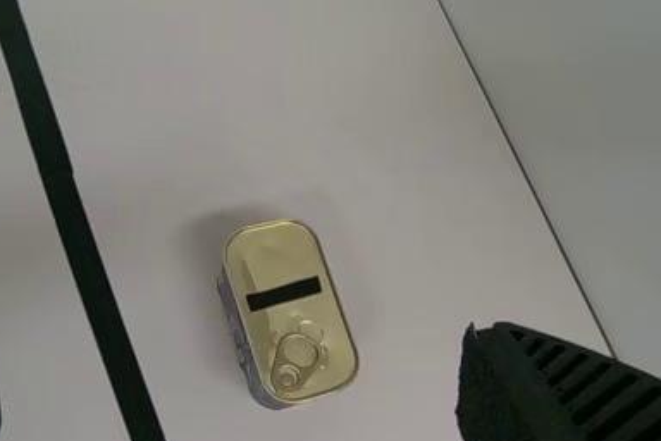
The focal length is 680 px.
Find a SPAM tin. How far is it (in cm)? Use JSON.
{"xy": [279, 264], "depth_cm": 37.5}
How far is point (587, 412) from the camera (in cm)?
8.9
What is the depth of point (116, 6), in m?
0.45
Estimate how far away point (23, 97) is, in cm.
42.0
